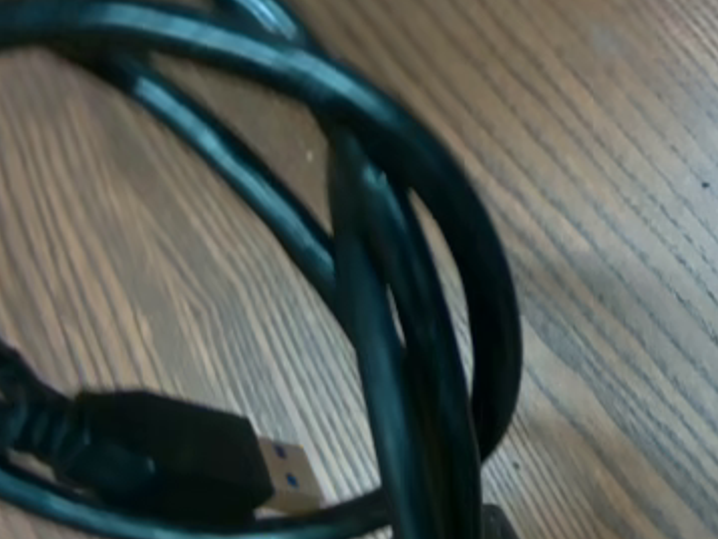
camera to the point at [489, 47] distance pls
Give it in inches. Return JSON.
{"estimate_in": 9.5}

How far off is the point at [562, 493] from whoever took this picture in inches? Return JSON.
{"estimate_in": 8.2}

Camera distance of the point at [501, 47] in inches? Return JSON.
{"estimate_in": 9.5}

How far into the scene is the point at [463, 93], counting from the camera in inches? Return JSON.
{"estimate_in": 9.5}

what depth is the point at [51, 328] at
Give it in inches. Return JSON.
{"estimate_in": 10.9}

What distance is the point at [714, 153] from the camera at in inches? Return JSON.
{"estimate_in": 8.3}

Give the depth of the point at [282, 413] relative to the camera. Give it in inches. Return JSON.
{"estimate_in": 9.5}

